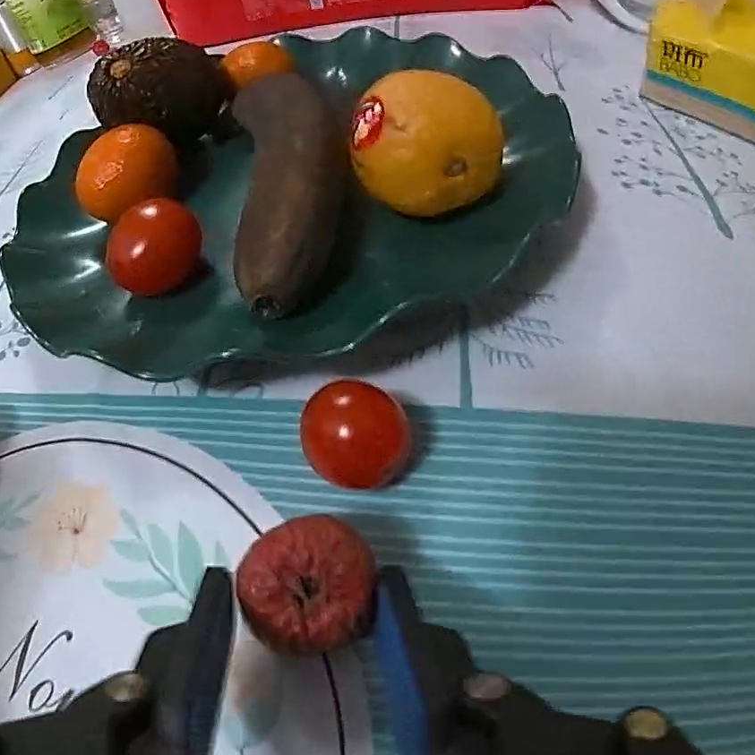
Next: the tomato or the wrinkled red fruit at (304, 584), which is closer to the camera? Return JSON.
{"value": "wrinkled red fruit"}
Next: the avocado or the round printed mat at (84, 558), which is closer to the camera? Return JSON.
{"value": "round printed mat"}
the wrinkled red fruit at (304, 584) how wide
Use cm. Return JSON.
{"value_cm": 3.1}
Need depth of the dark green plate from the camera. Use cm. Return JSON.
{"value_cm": 15.7}
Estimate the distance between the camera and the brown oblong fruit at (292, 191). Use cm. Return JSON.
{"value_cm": 15.6}
